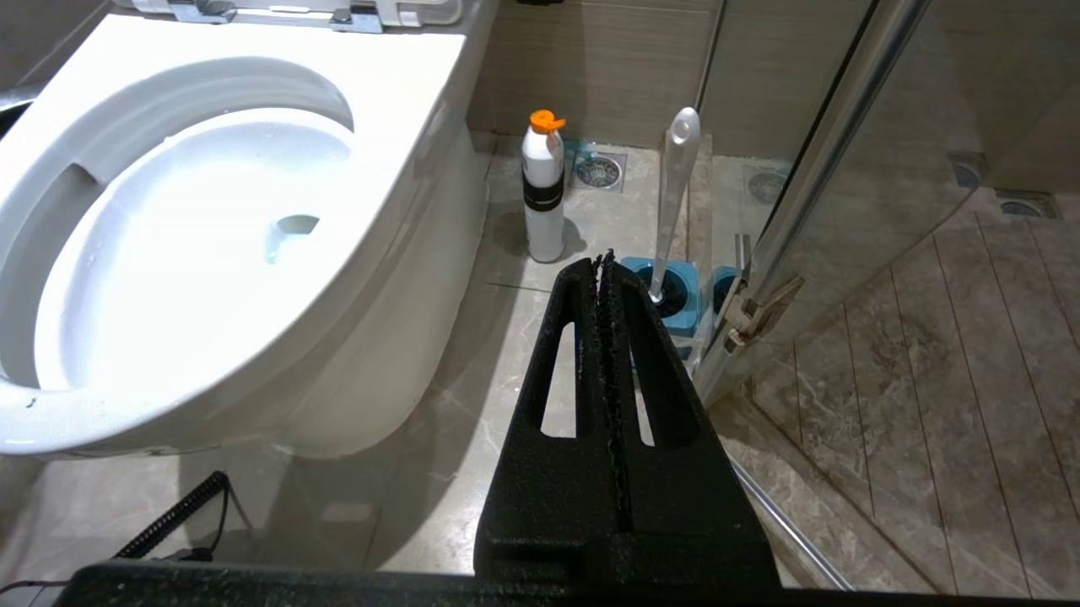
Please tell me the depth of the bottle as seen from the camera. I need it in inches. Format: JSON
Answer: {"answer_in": 30.4}
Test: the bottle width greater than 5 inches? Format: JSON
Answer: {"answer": false}
